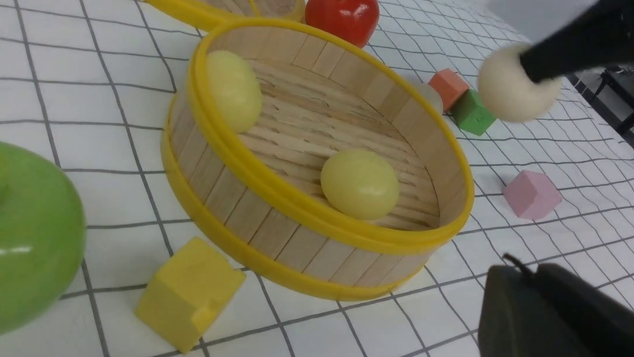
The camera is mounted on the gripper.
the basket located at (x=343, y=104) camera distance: 45.3 cm.
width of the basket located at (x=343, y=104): 18.4 cm.
